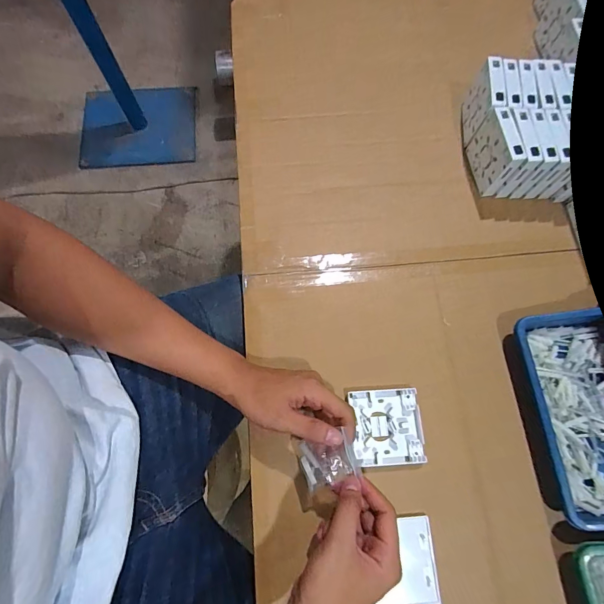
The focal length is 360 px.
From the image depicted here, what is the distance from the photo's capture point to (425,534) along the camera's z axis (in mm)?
405

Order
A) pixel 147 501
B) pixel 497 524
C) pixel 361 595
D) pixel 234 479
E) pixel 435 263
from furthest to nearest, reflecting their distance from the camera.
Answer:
pixel 234 479 → pixel 435 263 → pixel 497 524 → pixel 147 501 → pixel 361 595

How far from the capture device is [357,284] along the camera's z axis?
0.501 meters

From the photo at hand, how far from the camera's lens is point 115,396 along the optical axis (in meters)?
0.363

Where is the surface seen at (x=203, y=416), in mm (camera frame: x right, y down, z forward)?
(-119, 138, 430)

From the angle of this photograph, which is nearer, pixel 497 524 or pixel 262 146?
pixel 497 524

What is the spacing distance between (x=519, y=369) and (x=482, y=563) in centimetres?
23.2

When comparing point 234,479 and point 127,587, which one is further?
point 234,479

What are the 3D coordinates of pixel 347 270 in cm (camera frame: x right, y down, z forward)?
(6.4, -4.5, 50.8)

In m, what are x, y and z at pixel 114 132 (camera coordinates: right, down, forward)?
(-0.742, -0.669, 1.412)

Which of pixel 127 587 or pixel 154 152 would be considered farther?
pixel 154 152

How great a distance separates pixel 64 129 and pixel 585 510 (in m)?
1.884

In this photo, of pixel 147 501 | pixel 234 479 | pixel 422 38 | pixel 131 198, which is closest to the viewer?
pixel 147 501

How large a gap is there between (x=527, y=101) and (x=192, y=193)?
1154mm

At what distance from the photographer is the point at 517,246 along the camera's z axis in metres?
0.523

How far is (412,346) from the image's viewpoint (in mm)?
471

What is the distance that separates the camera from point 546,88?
1.641ft

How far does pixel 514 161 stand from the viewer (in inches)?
18.55

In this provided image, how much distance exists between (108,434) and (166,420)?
0.068 m

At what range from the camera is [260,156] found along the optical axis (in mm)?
554

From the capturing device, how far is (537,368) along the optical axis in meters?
0.448

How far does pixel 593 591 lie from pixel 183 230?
1.335m

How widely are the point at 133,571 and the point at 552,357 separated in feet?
1.702
